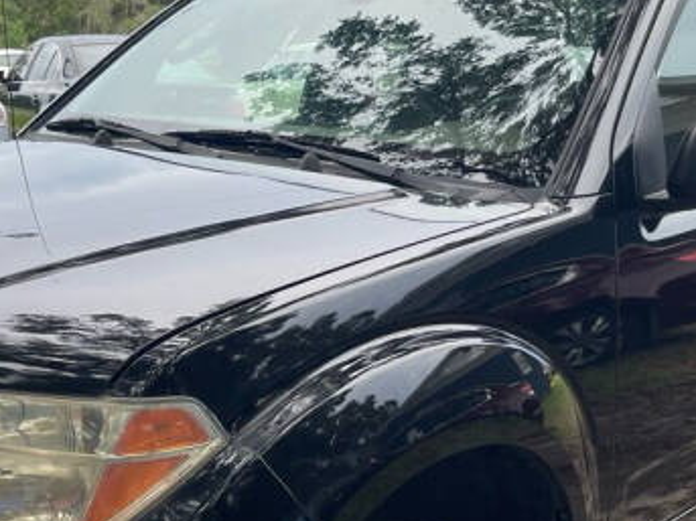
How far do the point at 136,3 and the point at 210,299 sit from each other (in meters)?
63.1

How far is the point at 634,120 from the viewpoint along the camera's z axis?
2.71 m

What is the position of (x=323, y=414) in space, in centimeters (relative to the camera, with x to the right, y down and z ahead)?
(-4, 23, 186)

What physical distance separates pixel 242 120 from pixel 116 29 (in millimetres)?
60502

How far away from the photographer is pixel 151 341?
5.84 feet

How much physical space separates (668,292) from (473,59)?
2.17ft

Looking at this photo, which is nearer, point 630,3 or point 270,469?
point 270,469

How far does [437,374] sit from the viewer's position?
2.06 meters

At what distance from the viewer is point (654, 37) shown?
9.35 feet

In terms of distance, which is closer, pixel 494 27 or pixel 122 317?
pixel 122 317

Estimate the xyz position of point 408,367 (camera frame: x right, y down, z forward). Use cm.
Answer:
(10, 17, 202)

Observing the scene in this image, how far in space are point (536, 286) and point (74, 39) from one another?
1219 cm

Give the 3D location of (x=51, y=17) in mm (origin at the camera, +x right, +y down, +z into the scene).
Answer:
(-14423, -11750, 63141)

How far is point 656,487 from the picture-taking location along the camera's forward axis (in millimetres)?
2882

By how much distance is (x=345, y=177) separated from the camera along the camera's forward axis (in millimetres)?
2652

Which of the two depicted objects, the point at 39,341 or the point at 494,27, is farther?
the point at 494,27

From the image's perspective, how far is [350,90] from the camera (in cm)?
294

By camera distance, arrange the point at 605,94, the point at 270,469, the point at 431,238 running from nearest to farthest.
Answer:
the point at 270,469 < the point at 431,238 < the point at 605,94

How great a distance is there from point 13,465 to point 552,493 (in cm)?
113

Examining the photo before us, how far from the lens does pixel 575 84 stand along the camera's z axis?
2.74 meters

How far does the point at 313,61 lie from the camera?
121 inches

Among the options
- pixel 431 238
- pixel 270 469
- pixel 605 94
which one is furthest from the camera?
pixel 605 94

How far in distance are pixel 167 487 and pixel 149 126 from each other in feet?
5.20
